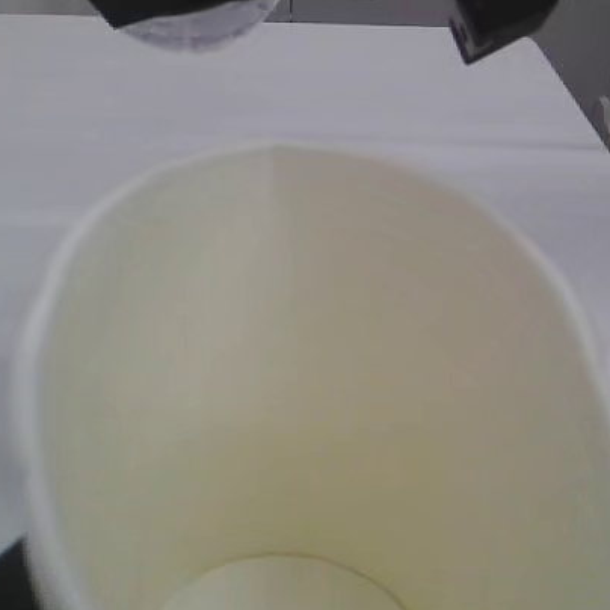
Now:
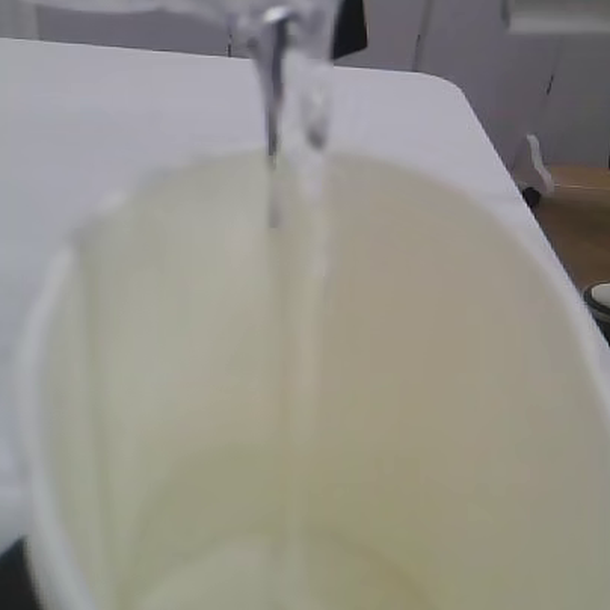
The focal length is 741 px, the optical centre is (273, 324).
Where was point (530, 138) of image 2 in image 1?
[603, 100]
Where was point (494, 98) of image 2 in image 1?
[562, 60]
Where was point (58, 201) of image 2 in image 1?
[152, 168]
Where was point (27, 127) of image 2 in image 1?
[117, 101]
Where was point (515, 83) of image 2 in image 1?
[585, 44]
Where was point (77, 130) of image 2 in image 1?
[163, 102]
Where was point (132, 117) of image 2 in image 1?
[213, 87]
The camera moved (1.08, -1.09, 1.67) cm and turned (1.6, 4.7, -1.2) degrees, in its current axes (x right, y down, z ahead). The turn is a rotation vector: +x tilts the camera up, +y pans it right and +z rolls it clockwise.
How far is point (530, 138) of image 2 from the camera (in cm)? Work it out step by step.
In image 1: (603, 100)
Lens distortion: small
Corrected for the turn = (603, 100) rotated by (-1.6, -4.7, 1.2) degrees = (535, 135)
Disparity in x = 535 - 530 = 5 px, too small to triangulate
Estimated depth ~ 187.1 cm
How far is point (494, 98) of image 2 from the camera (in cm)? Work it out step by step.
In image 1: (562, 60)
Lens distortion: small
Corrected for the turn = (562, 60) rotated by (-1.6, -4.7, 1.2) degrees = (497, 95)
Disparity in x = 497 - 494 = 3 px, too small to triangulate
Estimated depth ~ 180.5 cm
